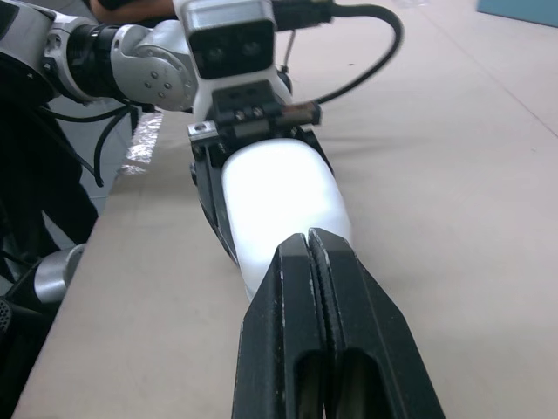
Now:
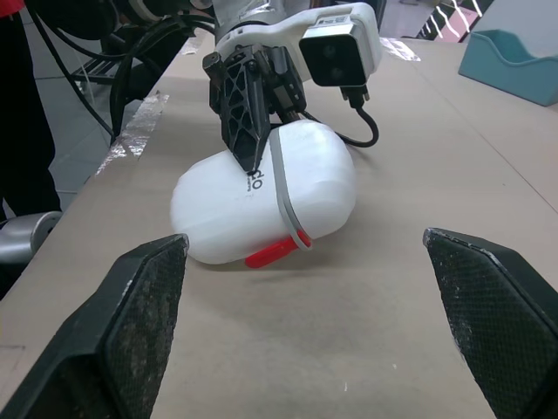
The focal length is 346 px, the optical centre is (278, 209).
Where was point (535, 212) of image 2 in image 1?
out of view
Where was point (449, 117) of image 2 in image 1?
[467, 72]
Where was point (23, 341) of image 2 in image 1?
[54, 413]
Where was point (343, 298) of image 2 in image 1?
hidden
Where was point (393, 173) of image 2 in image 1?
[406, 158]
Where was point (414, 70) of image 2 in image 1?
[423, 16]
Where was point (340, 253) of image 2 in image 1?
hidden
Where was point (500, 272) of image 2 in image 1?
on the gripper
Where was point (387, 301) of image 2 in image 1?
[406, 320]
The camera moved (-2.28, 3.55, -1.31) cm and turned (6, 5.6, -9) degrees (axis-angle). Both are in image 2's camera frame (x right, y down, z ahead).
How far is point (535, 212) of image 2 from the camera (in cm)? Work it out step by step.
Same point in image 1: out of view, so can't triangulate
Depth by eye ≈ 28.4 cm
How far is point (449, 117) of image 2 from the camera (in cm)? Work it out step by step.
Same point in image 1: (467, 72)
Lens distortion: small
Corrected for the turn = (467, 72) rotated by (-6, -5.6, 9) degrees = (435, 144)
Disparity in y = 144 − 117 = 27 px
Pixels from centre = 144 − 209 = -65 px
Depth = (focal length × move down − pixels from centre × move ahead) ÷ disparity = (346 × 3.55 − (-65) × (-1.31)) ÷ 27 = (1228.3 − 85.15) ÷ 27 = 1143.15 ÷ 27 = 42.3 cm
